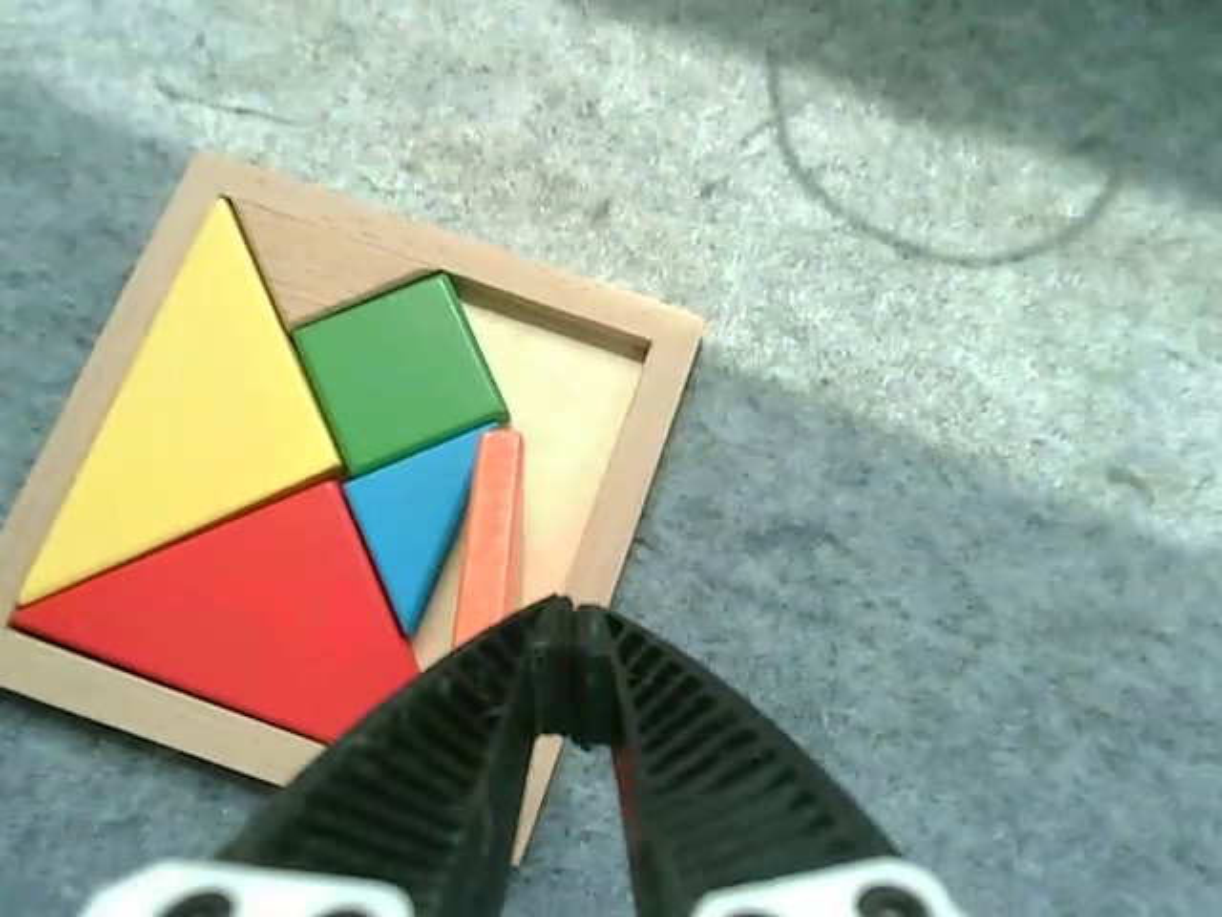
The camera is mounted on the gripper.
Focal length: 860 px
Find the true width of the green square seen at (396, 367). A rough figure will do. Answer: 35 millimeters.
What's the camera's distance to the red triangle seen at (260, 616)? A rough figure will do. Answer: 172 millimeters.
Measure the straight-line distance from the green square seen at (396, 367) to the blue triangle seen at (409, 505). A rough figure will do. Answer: 30 millimeters.
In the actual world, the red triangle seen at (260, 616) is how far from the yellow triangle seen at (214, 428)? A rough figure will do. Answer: 40 millimeters.
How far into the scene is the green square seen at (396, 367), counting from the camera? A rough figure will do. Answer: 183 millimeters.
